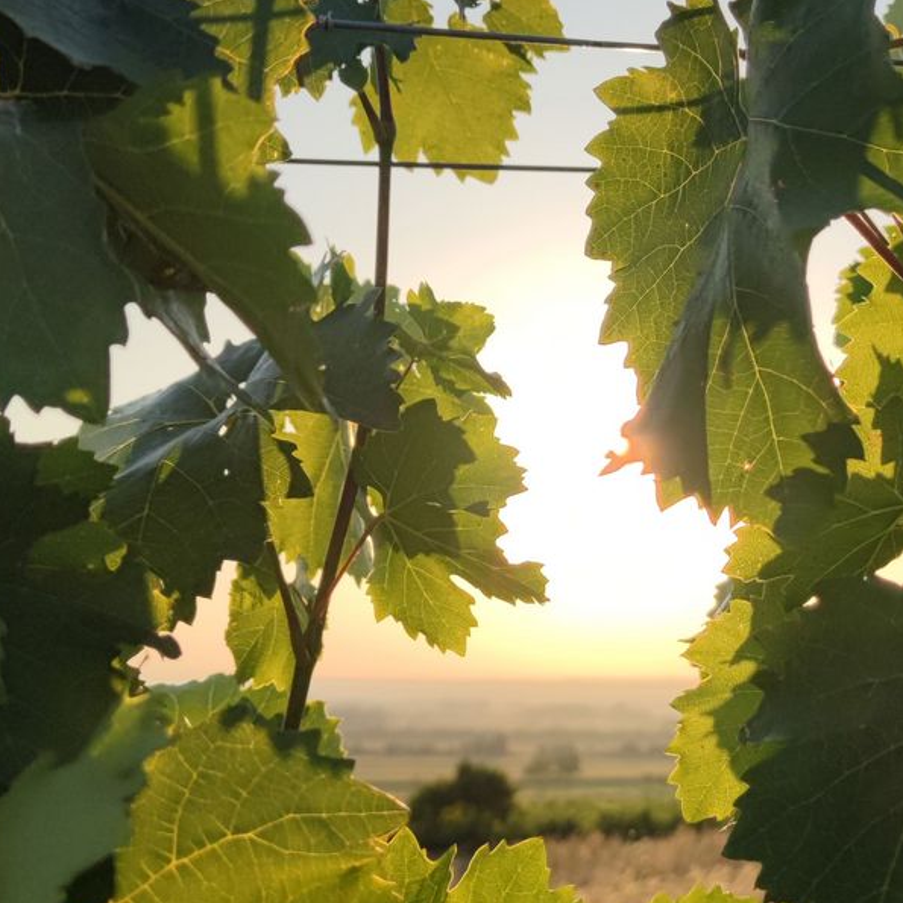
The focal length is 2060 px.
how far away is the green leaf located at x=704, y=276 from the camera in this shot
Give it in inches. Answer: Seen from the camera, the green leaf located at x=704, y=276 lies at a depth of 19.8 inches.
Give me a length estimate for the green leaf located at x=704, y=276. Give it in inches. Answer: At full length, the green leaf located at x=704, y=276 measures close to 4.7 inches.
